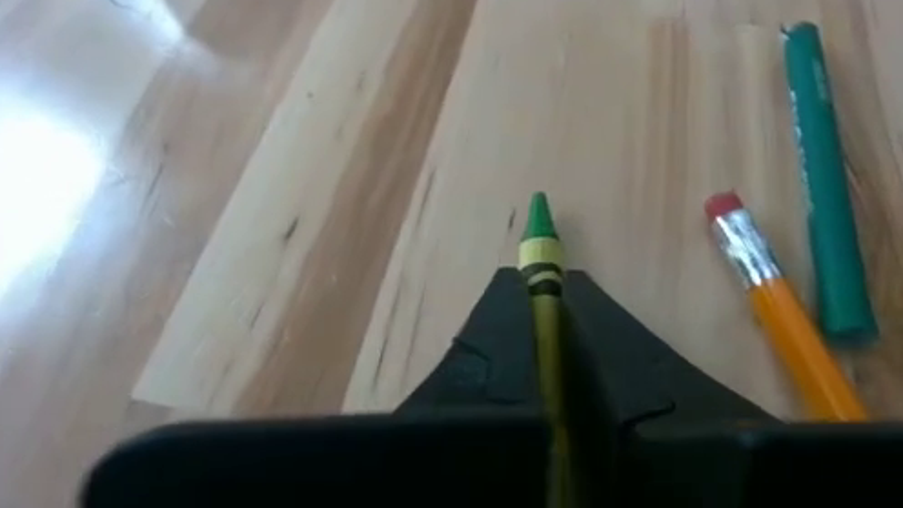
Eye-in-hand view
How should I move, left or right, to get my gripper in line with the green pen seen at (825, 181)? Right.
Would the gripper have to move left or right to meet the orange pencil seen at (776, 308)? Right.
